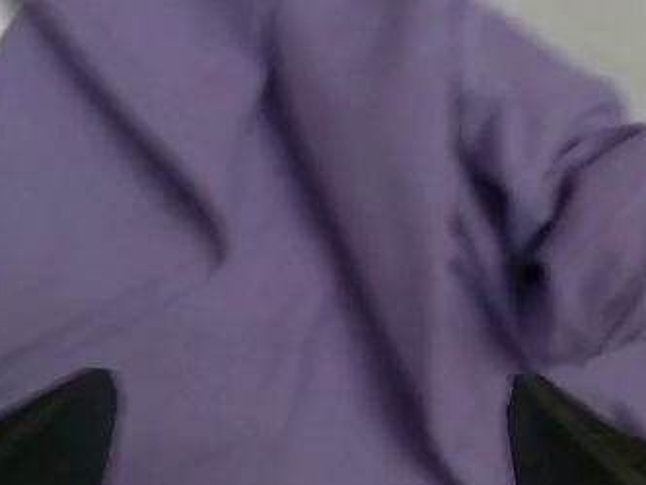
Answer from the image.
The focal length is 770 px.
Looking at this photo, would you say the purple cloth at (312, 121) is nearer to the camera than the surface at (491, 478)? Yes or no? Yes.
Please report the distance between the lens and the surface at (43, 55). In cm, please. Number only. 23.2
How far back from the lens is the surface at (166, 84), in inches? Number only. 9.8
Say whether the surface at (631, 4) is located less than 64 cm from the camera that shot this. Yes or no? Yes.
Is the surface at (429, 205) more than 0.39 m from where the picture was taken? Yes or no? No.
